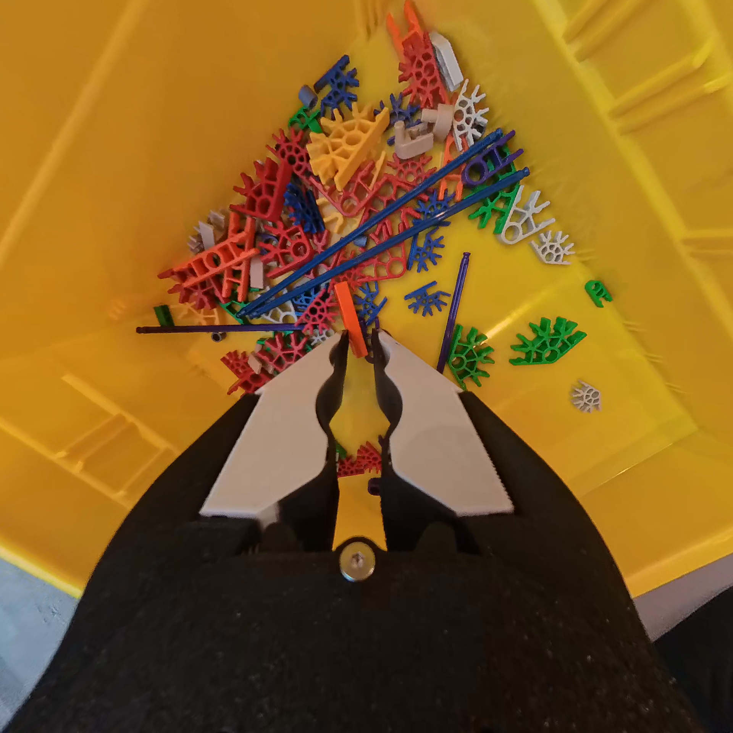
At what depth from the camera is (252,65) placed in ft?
0.31

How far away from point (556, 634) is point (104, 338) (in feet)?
0.61

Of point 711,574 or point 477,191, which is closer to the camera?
point 477,191

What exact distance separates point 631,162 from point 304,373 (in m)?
0.12

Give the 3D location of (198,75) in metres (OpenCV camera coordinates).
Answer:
(-0.046, -0.080, 0.084)

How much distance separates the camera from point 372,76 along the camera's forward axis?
0.409 feet

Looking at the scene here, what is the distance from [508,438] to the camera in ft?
0.27

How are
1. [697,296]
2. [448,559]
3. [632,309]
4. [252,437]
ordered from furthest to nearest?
[632,309] > [697,296] > [252,437] > [448,559]

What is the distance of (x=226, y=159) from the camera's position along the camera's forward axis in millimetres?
118

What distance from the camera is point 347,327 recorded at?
0.15 m

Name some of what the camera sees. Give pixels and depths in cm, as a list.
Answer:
- purple rod (452, 313): 15.3 cm
- yellow bin (118, 159): 8.5 cm

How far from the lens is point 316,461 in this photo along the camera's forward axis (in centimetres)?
7.4

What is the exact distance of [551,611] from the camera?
0.152 feet

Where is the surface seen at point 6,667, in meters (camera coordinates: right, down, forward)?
(-1.740, 1.454, 1.487)

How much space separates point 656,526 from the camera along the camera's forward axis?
163mm

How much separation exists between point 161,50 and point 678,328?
0.20m

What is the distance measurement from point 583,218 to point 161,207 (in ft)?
0.54

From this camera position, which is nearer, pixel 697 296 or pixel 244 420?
pixel 244 420
